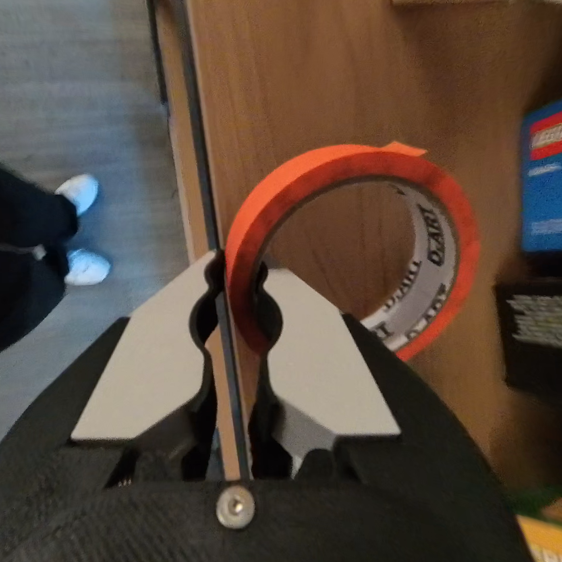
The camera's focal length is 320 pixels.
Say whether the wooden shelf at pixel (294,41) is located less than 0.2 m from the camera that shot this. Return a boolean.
true

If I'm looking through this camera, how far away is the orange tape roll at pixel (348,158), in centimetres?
The depth is 10.6 cm.

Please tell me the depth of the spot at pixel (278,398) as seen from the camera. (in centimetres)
I'd estimate 7.1 cm.

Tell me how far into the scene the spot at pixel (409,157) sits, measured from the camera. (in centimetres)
It's roughly 11.2 cm from the lens.

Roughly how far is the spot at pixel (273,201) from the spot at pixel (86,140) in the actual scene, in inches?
Somewhere around 53.5 in.

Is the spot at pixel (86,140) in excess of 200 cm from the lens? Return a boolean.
false

